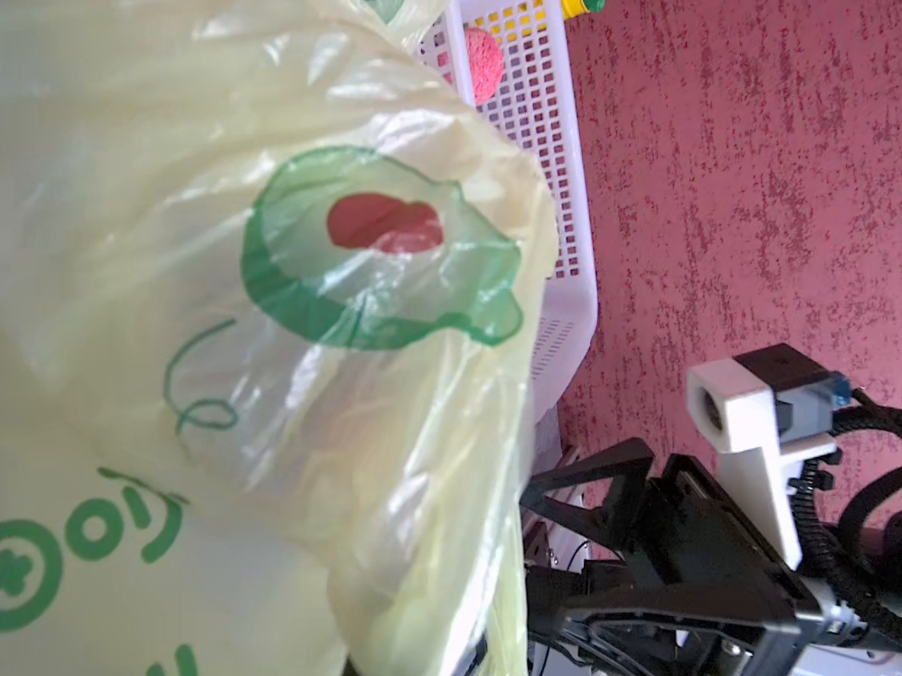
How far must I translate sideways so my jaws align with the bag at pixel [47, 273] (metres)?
left 0.043
